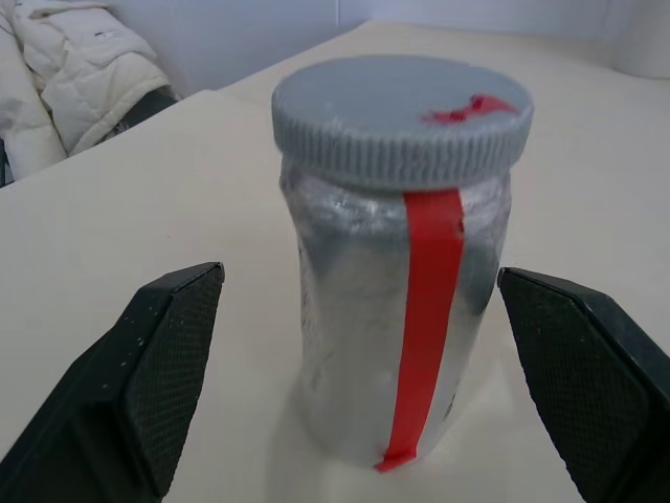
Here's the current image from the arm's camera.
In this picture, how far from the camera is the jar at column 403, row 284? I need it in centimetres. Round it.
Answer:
About 8 centimetres.
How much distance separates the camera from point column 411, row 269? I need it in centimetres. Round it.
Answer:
That's 8 centimetres.
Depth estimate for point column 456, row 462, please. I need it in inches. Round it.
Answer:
The depth is 5 inches.
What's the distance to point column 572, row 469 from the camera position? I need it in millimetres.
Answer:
The depth is 73 millimetres.
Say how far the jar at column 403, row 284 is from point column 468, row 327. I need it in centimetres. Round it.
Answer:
roughly 3 centimetres
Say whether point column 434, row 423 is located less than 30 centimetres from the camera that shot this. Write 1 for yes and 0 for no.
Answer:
1
